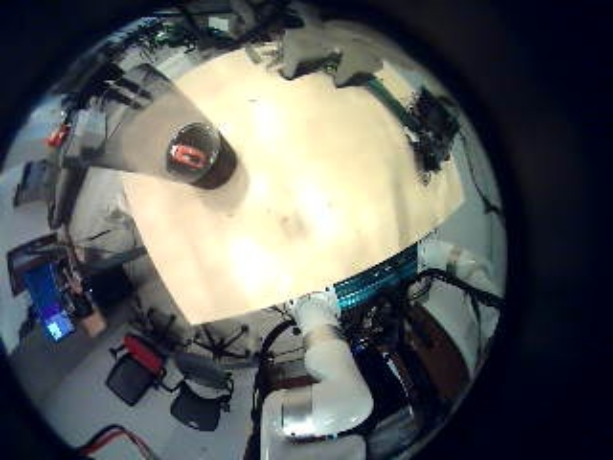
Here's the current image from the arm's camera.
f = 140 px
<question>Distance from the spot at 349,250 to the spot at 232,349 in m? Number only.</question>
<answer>1.64</answer>
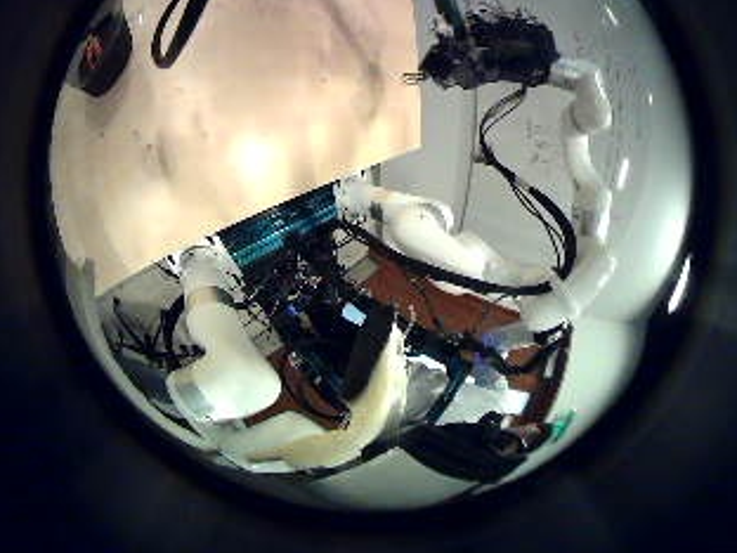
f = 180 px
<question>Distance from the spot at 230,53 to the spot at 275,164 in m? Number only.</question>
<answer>0.23</answer>
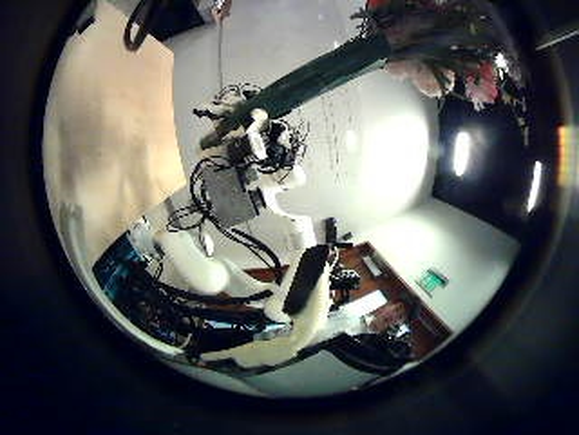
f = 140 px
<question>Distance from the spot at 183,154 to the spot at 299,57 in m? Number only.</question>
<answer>1.32</answer>
